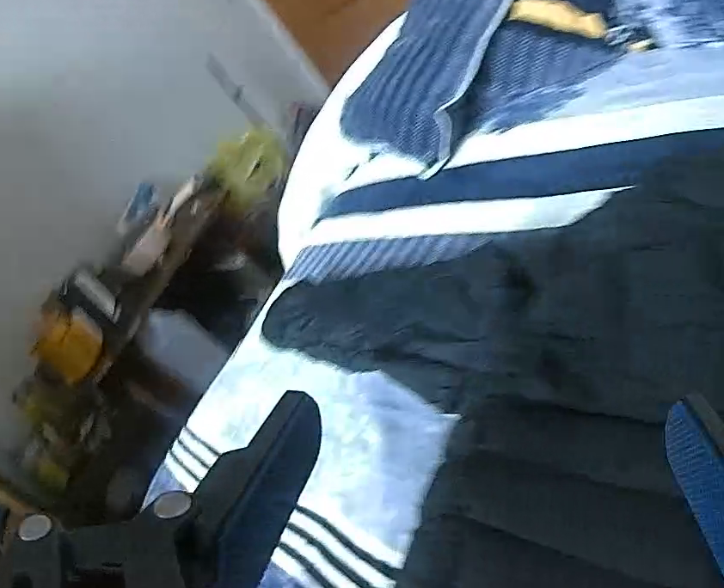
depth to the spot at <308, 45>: 8.5 feet
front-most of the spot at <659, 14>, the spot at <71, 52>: The spot at <659, 14>
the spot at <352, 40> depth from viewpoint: 8.0 feet
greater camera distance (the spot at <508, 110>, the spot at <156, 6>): The spot at <156, 6>
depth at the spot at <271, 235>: 6.1 feet
